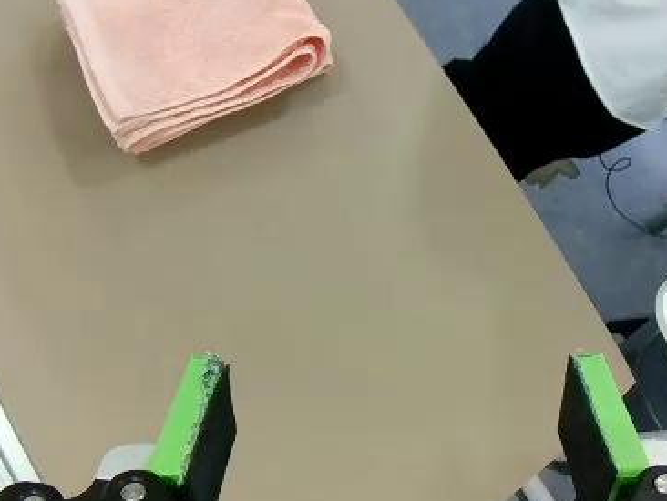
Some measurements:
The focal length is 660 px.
1. please estimate depth for the spot at (407, 352)
659 mm
2. Estimate depth: the spot at (607, 46).
799 mm
3. closest to cam between the spot at (494, 15) and the spot at (308, 201)?
the spot at (308, 201)
